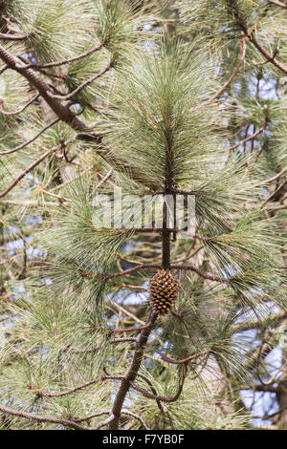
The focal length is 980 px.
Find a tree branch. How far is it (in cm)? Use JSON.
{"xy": [131, 373], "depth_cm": 277.7}
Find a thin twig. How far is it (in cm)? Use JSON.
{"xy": [76, 388], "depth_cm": 278.0}
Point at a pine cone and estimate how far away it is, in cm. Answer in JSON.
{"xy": [163, 291], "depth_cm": 254.4}
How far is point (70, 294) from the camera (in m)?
2.772
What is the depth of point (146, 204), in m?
2.614
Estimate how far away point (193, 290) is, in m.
2.900
